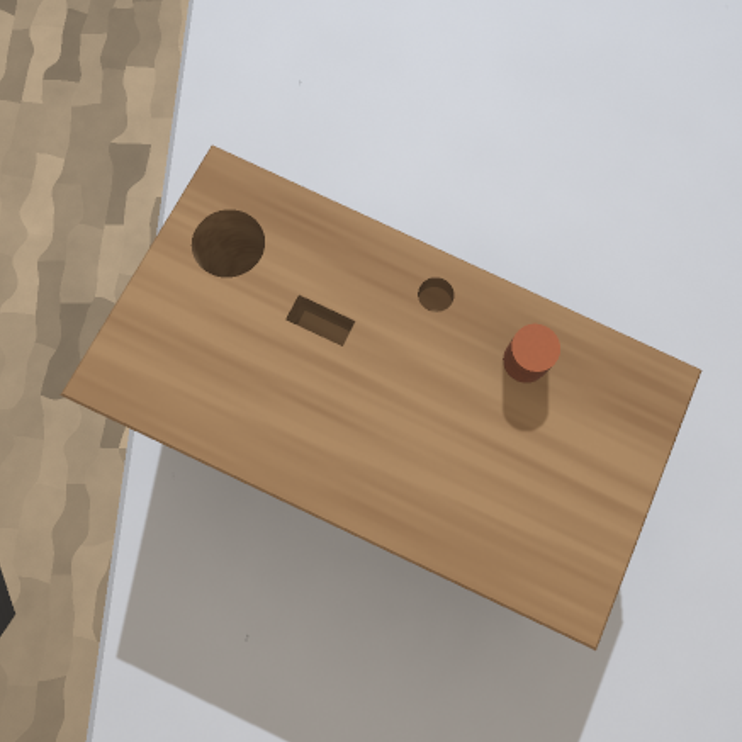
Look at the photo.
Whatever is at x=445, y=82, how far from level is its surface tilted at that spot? Approximately 0 deg.
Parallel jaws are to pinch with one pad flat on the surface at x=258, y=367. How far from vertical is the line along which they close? Approximately 0 deg.
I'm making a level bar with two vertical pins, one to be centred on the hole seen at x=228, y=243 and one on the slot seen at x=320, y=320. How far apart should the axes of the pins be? Approximately 2.3 cm.
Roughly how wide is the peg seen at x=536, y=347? Approximately 0.8 cm.
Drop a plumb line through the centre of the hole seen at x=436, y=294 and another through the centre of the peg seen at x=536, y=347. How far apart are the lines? Approximately 2.1 cm.
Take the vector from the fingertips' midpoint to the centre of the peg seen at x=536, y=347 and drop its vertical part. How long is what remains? Approximately 3.9 cm.
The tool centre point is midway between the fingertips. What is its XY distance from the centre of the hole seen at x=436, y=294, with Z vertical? Approximately 4.8 cm.
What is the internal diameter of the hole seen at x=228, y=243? Approximately 1.4 cm.
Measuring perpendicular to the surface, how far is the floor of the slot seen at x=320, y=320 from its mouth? Approximately 1.1 cm.
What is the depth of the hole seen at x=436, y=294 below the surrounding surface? Approximately 0.6 cm.
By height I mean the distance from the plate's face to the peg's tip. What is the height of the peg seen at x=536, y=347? Approximately 1.1 cm.
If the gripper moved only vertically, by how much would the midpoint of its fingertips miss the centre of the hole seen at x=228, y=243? Approximately 6.8 cm.
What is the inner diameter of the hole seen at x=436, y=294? Approximately 0.7 cm.
